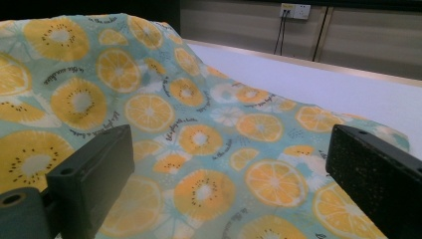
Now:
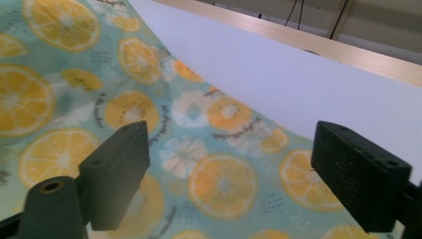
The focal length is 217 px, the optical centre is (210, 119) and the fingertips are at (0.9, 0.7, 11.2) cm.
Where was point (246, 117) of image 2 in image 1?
[265, 94]
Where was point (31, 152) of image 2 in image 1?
[129, 104]
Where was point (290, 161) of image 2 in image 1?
[301, 112]
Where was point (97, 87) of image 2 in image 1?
[163, 72]
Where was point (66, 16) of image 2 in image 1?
[146, 28]
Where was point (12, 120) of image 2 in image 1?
[119, 83]
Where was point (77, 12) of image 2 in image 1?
[151, 27]
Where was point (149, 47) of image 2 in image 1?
[190, 55]
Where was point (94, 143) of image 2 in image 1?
[167, 104]
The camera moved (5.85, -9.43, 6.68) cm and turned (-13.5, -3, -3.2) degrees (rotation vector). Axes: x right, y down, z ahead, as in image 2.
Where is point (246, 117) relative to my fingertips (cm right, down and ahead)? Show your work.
In image 1: (265, 94)
Lens distortion: small
With the camera's turn undone = (265, 94) rotated by (13.5, 3, 3.2) degrees = (284, 43)
Parallax in y = 43 - 117 = -74 px
Pixels from centre = 43 - 119 = -76 px
Depth = (focal length · move down - pixels from centre · move ahead) / parallax = (217 · (-9.43) - (-76) · 6.68) / (-74) = (-2046.31 - (-507.68)) / (-74) = -1538.63 / (-74) = 20.8 cm
Right of the camera = (x - centre x) · depth / focal length = (246 - 210) · 20.8 / 217 = 3.5 cm
Down from the camera = (y - centre y) · depth / focal length = (117 - 119) · 20.8 / 217 = -0.2 cm
Offset = (right, down, depth) - fingertips = (3.5, -0.2, 20.8) - (0.9, 0.7, 11.2) = (2.6, -0.9, 9.6) cm
Is that point where the fingertips would close? no
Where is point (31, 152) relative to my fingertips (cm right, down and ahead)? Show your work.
In image 1: (129, 104)
Lens distortion: small
With the camera's turn undone = (129, 104) rotated by (13.5, 3, 3.2) degrees = (141, 47)
Parallax in x = 141 - 31 = 110 px
Pixels from centre = 141 - 210 = -69 px
Depth = (focal length · move right - pixels from centre · move ahead) / parallax = (217 · 5.85 - (-69) · 6.68) / 110 = (1269.45 - (-460.92)) / 110 = 1730.37 / 110 = 15.7 cm
Right of the camera ≈ -13.1 cm
Down from the camera ≈ 2.5 cm
Offset = (right, down, depth) - fingertips = (-13.1, 2.5, 15.7) - (0.9, 0.7, 11.2) = (-14.0, 1.8, 4.5) cm
Is that point where the fingertips would close? no
